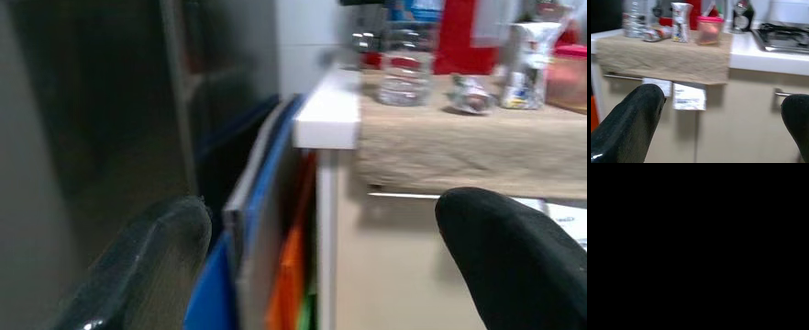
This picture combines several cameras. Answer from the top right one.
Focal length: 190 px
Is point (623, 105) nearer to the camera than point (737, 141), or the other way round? point (623, 105)
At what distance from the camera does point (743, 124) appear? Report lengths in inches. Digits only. 19.7
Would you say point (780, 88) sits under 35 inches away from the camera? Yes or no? yes
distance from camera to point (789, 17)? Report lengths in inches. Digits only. 26.1
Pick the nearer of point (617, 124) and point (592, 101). point (617, 124)
